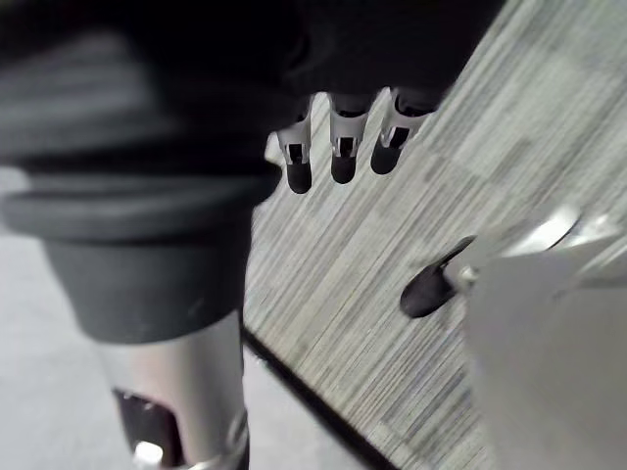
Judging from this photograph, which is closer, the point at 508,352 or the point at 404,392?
the point at 508,352

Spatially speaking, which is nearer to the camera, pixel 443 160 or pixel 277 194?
pixel 443 160

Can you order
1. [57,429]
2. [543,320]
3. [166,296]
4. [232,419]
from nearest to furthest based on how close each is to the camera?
[166,296] < [232,419] < [543,320] < [57,429]

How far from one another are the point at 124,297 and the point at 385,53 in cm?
7.4

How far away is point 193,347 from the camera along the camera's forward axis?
69 millimetres

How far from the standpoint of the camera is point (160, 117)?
47mm

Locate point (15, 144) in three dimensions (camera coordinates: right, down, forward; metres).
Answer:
(-0.048, -0.017, 0.048)

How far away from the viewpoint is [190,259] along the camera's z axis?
6.1 cm

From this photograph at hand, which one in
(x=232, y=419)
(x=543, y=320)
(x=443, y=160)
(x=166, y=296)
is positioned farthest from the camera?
(x=443, y=160)

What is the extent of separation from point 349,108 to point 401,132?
0.033 metres

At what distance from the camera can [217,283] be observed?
6.6 cm

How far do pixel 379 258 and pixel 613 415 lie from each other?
49.2 centimetres

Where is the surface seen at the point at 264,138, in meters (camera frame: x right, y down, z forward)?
(-0.008, -0.021, 0.057)

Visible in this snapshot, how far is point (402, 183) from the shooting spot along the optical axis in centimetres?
59.9

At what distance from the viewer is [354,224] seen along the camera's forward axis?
2.100ft

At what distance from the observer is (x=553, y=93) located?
495mm

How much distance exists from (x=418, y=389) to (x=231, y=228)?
64.0 centimetres

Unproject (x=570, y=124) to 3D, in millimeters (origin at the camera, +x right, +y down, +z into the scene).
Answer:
(434, -200, 487)

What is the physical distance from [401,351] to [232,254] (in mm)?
610

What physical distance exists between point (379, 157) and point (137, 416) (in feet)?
0.500

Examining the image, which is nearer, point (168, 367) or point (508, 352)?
point (168, 367)

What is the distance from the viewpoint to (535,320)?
199 millimetres

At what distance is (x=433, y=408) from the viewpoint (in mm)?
574
